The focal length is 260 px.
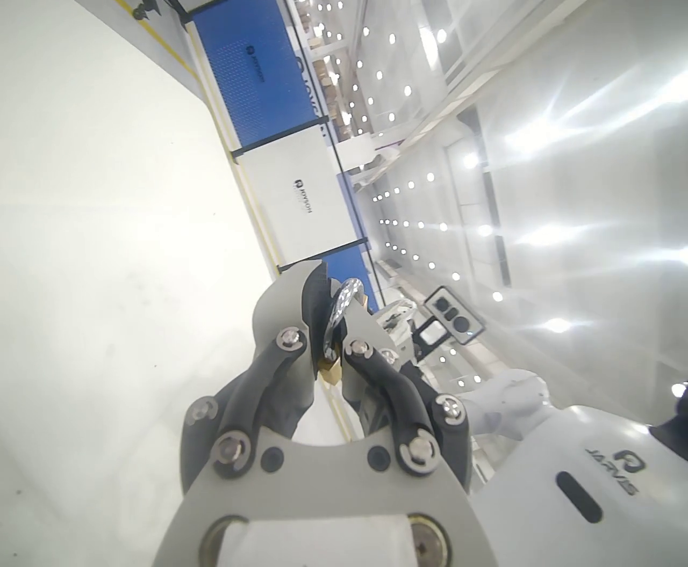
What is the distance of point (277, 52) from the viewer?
2.44 meters

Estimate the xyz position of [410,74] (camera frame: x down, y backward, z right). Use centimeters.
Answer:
(-491.1, -583.0, 180.7)

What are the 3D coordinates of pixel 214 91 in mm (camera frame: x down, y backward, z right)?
(-2004, -2573, -1246)

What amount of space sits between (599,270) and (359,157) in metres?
6.18

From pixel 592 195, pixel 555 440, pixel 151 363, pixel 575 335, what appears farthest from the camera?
pixel 575 335

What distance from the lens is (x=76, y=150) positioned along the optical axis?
0.727 ft

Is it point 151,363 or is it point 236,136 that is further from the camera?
point 236,136

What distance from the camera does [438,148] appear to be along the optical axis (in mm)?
6357

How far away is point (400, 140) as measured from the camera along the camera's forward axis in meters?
7.25

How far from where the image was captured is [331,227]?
3015 mm

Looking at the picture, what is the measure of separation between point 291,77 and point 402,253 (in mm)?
6568

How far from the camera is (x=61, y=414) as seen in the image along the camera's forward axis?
0.15 metres

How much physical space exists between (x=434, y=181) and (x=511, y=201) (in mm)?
2430

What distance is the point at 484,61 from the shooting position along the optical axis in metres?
4.03

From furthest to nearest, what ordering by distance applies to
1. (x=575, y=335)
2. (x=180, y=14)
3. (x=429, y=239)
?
(x=429, y=239) > (x=575, y=335) > (x=180, y=14)

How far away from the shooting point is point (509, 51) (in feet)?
11.87

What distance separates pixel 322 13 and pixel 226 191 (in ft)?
30.33

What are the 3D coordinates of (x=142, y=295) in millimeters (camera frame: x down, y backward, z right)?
(13, -256, -195)

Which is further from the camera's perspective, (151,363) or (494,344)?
(494,344)

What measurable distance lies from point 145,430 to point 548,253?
5.89 metres

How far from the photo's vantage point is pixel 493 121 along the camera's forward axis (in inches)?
184.13

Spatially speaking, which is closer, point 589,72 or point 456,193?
point 589,72

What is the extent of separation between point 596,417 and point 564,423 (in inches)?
2.16
